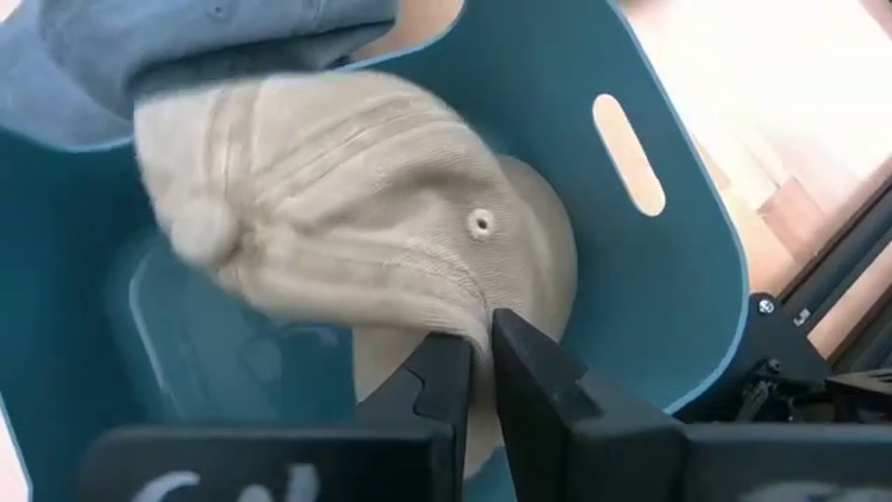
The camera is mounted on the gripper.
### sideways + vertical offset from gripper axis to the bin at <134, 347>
Left by 17 cm / down by 8 cm

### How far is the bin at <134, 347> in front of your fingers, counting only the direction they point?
Approximately 11 cm

